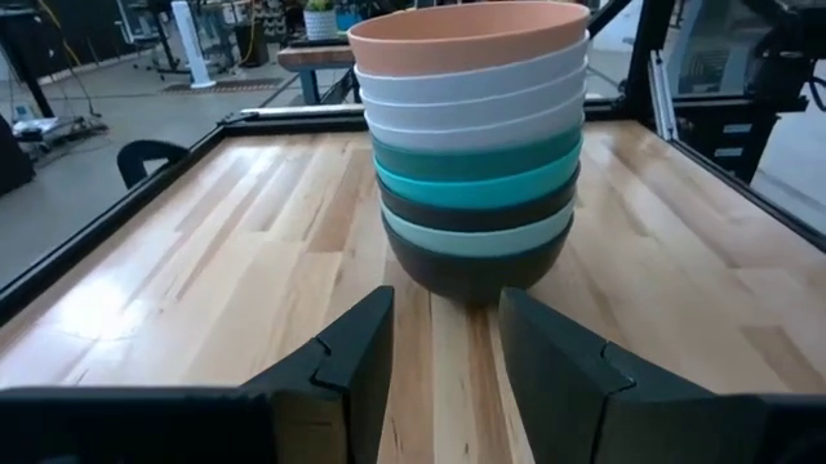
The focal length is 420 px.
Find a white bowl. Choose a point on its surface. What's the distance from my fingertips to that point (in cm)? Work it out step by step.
Where the fingertips would meet: at (454, 308), depth: about 11.0 cm
White bowl: at (474, 84), depth: about 21.8 cm
Ahead = object depth - fingertip depth = 21.8 - 11.0 = 10.8 cm
Right of the fingertips: about 2.1 cm
Down from the fingertips: about -9.8 cm
Total distance = sqrt(ahead^2 + right^2 + down^2) = sqrt(10.8^2 + 2.1^2 + (-9.8)^2) = 14.7 cm
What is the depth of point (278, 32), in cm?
562.3
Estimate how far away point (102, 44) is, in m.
4.92
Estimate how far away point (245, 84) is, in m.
5.04
